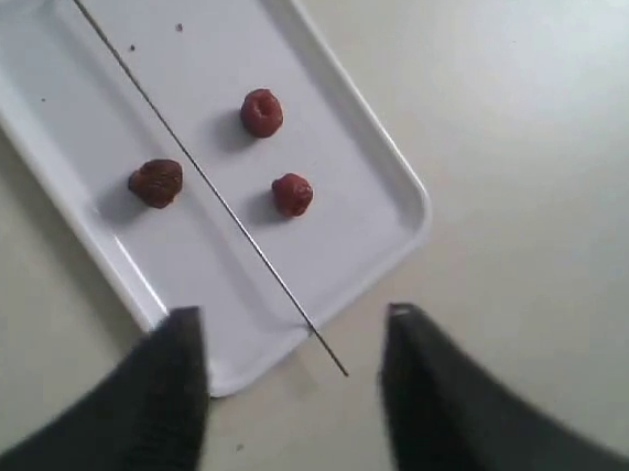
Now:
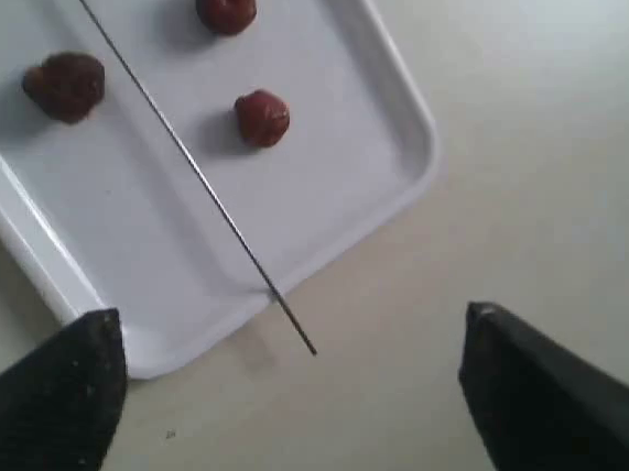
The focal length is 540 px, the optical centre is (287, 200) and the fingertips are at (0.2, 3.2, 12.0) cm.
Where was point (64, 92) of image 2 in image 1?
[156, 187]
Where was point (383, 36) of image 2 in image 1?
[379, 129]
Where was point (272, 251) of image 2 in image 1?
[308, 293]
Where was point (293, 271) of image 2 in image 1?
[324, 309]
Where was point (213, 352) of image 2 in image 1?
[267, 376]
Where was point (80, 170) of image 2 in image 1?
[167, 240]
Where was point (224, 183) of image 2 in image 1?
[268, 245]
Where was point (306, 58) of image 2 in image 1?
[322, 149]
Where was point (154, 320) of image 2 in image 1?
[223, 351]
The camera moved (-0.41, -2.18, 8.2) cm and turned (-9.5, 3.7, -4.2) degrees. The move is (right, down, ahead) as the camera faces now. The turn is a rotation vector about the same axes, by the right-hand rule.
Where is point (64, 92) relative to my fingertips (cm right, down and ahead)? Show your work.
Match in image 1: (156, 187)
Lens distortion: small
With the camera's turn undone = (156, 187) rotated by (9.5, -3.7, 4.2) degrees = (120, 84)
Parallax in x = 120 - 64 = 56 px
Pixels from centre = 120 - 287 = -167 px
Depth = (focal length * move right - pixels from centre * move ahead) / parallax = (540 * (-0.41) - (-167) * 8.2) / 56 = (-221.4 - (-1369.4)) / 56 = 1148 / 56 = 20.5 cm
Right of the camera = (x - centre x) * depth / focal length = (64 - 287) * 20.5 / 540 = -8.5 cm
Down from the camera = (y - centre y) * depth / focal length = (92 - 200) * 20.5 / 540 = -4.1 cm
Offset = (right, down, depth) - fingertips = (-8.5, -4.1, 20.5) - (0.2, 3.2, 12.0) = (-8.7, -7.3, 8.5) cm
Between the fingers? no
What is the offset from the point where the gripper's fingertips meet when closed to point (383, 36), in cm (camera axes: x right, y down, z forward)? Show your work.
Match in image 1: (379, 129)
Lens distortion: small
With the camera's turn undone = (379, 129) rotated by (9.5, -3.7, 4.2) degrees = (354, 42)
Parallax in x = 354 - 383 = -29 px
Pixels from centre = 354 - 287 = 67 px
Depth = (focal length * move right - pixels from centre * move ahead) / parallax = (540 * (-0.41) - 67 * 8.2) / (-29) = (-221.4 - 549.4) / (-29) = -770.8 / (-29) = 26.6 cm
Right of the camera = (x - centre x) * depth / focal length = (383 - 287) * 26.6 / 540 = 4.7 cm
Down from the camera = (y - centre y) * depth / focal length = (36 - 200) * 26.6 / 540 = -8.1 cm
Offset = (right, down, depth) - fingertips = (4.7, -8.1, 26.6) - (0.2, 3.2, 12.0) = (4.5, -11.3, 14.6) cm
Between the fingers? no
